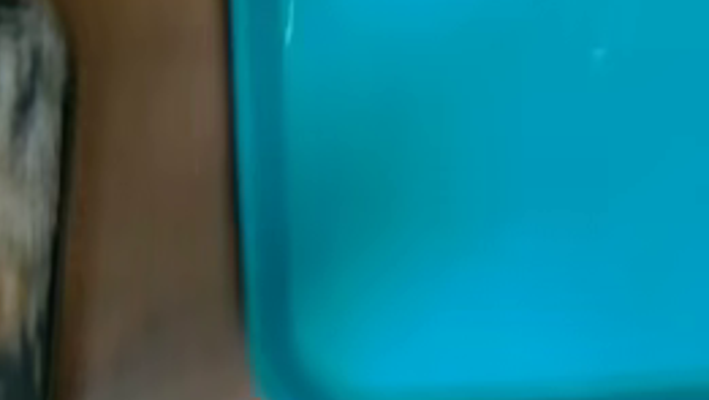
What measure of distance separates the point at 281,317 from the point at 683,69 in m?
0.156

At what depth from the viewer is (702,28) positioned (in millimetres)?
282

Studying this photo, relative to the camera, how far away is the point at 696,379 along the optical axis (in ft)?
1.042

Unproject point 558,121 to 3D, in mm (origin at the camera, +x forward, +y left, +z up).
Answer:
(286, -67, 26)

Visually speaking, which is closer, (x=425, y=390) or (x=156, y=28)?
(x=156, y=28)

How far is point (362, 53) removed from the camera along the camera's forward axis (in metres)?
0.274

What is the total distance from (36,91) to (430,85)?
0.118 meters

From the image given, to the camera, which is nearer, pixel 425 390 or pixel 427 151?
pixel 427 151

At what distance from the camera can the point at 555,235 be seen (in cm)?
29.6

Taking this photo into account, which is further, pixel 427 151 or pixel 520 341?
pixel 520 341

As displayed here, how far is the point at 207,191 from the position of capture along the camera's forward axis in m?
0.284

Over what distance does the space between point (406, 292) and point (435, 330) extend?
0.71 inches

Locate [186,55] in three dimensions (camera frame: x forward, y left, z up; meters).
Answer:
(0.273, 0.050, 0.044)

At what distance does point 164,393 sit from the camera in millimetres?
301

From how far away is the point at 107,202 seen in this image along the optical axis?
0.926 feet

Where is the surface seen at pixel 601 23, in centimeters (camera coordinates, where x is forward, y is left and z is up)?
(27.8, -8.0, 5.7)

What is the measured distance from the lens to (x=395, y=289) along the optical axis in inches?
11.66

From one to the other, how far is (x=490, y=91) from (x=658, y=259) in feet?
0.287

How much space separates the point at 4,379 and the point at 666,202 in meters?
0.225

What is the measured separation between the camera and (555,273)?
30.0 cm

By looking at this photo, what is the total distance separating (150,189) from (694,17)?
7.22 inches
